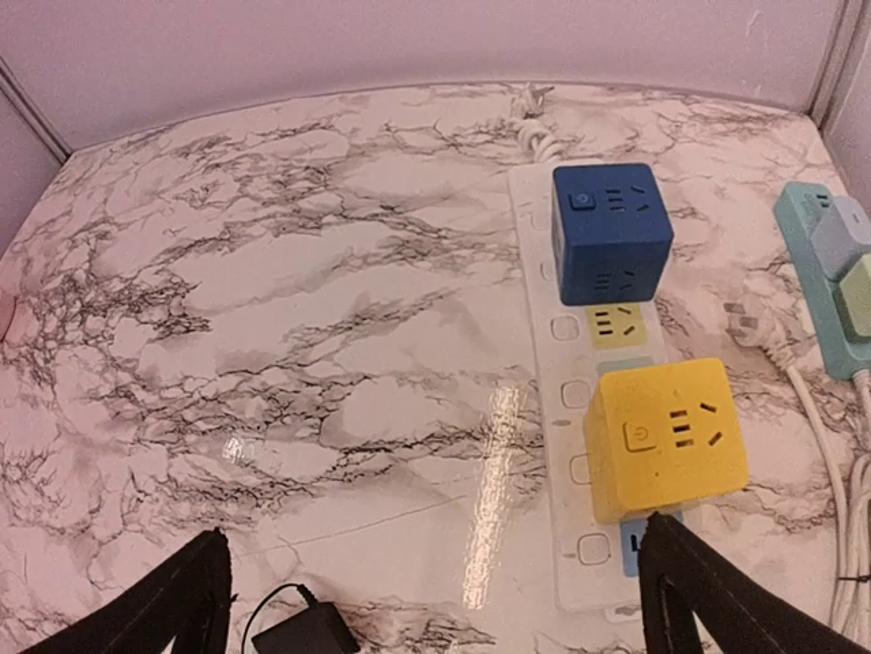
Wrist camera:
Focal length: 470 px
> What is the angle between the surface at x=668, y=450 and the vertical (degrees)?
88 deg.
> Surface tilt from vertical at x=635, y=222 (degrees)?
86 deg.
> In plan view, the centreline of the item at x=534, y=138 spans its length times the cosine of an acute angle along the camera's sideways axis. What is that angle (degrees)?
84 deg.
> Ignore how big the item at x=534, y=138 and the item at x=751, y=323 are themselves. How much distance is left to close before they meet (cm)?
17.1 centimeters.
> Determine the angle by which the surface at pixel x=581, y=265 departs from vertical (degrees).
1 deg.
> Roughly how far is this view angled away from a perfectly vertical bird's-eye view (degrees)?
32 deg.
